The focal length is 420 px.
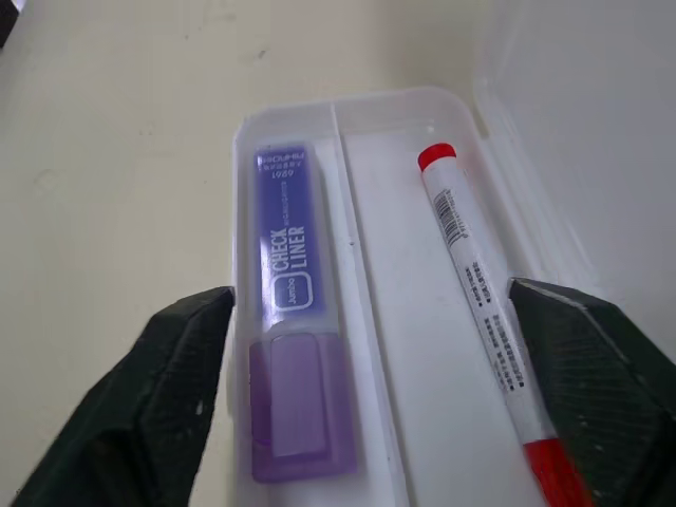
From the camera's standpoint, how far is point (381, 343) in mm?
130

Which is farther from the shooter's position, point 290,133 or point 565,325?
point 290,133

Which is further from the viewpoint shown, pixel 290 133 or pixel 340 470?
pixel 290 133

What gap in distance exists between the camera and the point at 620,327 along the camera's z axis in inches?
2.71

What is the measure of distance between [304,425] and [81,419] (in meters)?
0.056

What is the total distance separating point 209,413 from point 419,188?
0.109 metres

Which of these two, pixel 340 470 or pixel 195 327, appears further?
pixel 340 470

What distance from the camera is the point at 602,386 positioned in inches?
2.68

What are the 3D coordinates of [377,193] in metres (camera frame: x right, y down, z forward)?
(0.017, -0.023, 0.158)

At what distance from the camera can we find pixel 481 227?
5.14 inches

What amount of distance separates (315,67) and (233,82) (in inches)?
1.63

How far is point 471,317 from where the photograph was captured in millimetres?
130

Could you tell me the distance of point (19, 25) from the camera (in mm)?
251

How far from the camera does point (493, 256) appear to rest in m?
0.125

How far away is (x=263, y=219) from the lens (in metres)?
0.132

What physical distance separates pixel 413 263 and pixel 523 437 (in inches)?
2.42

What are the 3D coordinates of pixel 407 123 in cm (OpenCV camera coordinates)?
(3.2, -5.6, 17.5)

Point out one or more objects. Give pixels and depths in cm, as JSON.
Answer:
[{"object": "chunky purple marker", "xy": [290, 356], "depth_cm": 10.9}, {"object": "red marker", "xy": [484, 302], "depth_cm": 12.0}]
